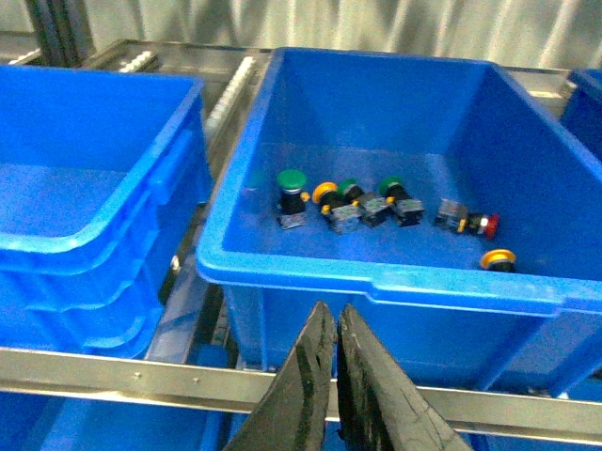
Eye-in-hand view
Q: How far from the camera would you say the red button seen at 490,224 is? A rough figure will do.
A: 20 inches
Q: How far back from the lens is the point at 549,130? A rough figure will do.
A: 17 inches
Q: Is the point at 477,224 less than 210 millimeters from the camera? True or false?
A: False
